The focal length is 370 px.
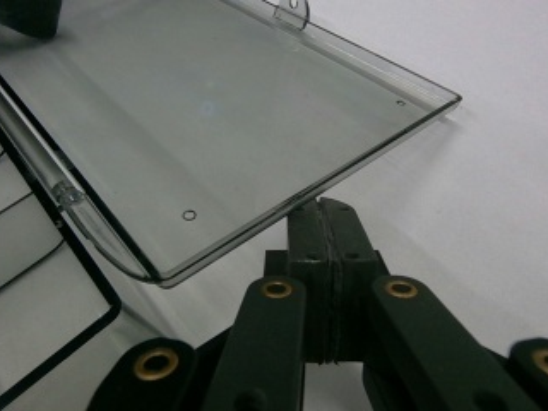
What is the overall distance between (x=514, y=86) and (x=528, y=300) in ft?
0.302

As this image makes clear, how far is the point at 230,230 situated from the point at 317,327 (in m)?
0.043

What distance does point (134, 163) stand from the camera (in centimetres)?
14.5

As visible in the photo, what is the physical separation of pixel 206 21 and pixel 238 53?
0.037 meters

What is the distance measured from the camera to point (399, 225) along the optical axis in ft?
0.388

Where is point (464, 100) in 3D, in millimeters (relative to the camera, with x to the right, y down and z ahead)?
(77, -42, 146)

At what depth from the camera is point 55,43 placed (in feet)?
0.660

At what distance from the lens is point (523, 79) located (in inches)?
5.86

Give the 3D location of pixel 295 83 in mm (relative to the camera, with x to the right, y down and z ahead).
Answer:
(9, -53, 162)

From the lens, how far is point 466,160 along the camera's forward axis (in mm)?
129

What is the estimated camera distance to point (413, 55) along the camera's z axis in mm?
164

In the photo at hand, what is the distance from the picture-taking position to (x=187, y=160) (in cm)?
14.4

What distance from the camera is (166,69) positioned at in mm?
178

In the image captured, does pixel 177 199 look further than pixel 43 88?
No

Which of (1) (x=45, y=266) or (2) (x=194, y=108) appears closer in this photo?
(1) (x=45, y=266)

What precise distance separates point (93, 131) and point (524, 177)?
16.6cm

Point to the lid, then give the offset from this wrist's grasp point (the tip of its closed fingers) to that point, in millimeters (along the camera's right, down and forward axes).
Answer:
(214, 110), offset (-37, -47, 46)

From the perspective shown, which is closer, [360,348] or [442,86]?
[360,348]
